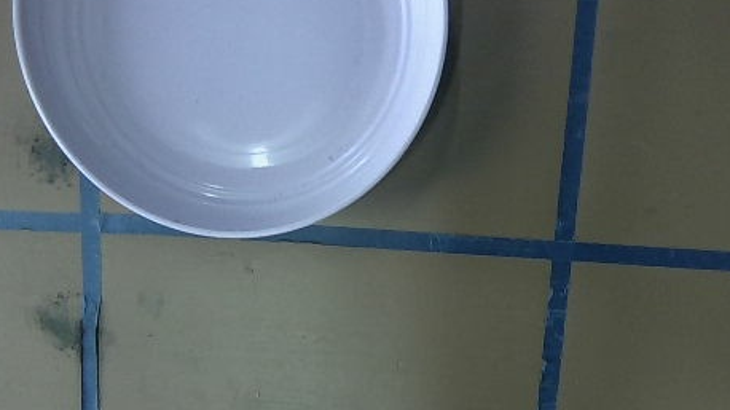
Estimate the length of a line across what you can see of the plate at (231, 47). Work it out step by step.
Physical size ~ 19.5 cm
Edge pixels: (21, 62), (442, 62)
Apparent size = 442 - 21 = 421 px
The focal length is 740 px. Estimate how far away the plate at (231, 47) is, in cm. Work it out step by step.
Depth = focal length * physical size / apparent size = 740 * 19.5 / 421 = 34.3 cm
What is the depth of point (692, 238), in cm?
36.6
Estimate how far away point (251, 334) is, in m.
0.385
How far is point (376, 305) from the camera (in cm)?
37.9
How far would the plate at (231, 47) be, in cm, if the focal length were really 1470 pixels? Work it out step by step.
Depth = focal length * physical size / apparent size = 1470 * 19.5 / 421 = 68.1 cm
